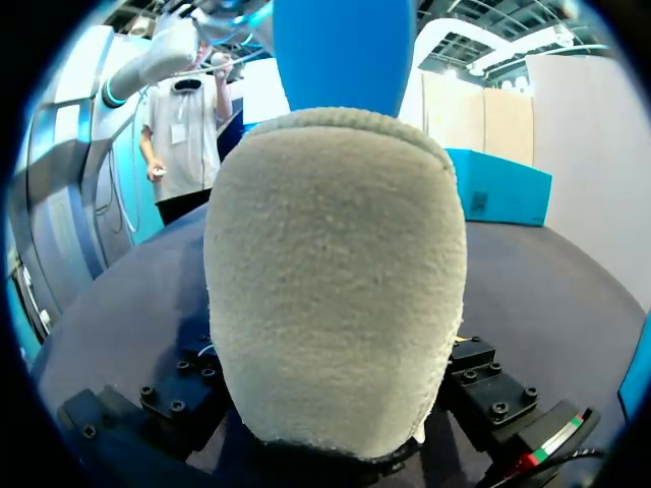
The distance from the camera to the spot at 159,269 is 211 mm.
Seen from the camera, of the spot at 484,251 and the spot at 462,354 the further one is the spot at 484,251.
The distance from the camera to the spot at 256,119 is 1516 mm.
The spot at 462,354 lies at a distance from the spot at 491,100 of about 2803 mm.
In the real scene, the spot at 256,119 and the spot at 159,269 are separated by 1815 mm, point to point.
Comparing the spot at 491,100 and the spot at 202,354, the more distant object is the spot at 491,100.
